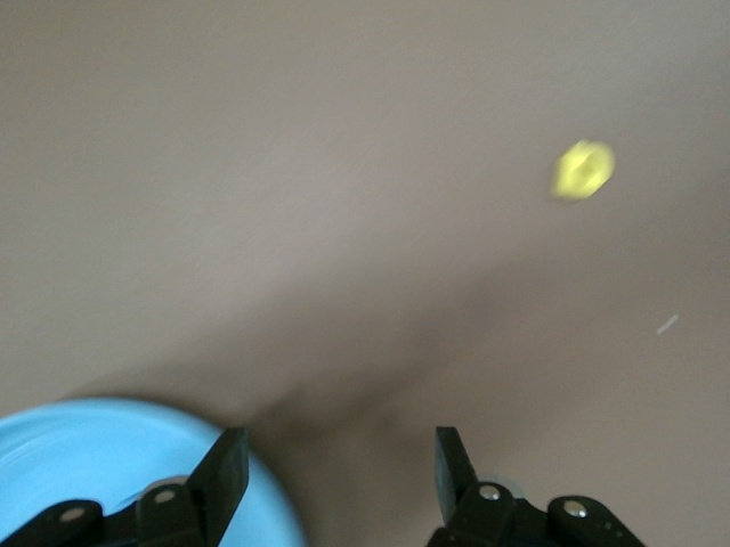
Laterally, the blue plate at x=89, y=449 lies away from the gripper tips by 5.1in to the left.
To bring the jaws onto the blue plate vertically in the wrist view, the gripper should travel 1.1in down.
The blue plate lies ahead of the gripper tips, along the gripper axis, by 2.0in.
